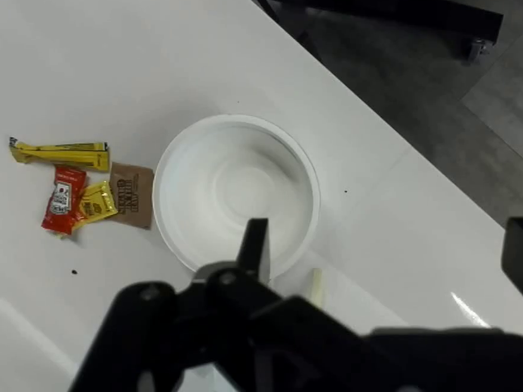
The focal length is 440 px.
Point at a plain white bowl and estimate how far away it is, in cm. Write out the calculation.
Pixel: (237, 189)
Edge pixels: (154, 188), (319, 201)
Size in the image = √((319 - 154)² + (201 - 188)²) = 166 px
Physical size ≈ 15.3 cm
Depth = focal length · physical size / size in the image = 440 · 15.3 / 166 = 40.6 cm
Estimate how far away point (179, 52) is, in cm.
44.5
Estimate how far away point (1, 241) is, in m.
0.49
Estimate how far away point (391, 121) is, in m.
1.27
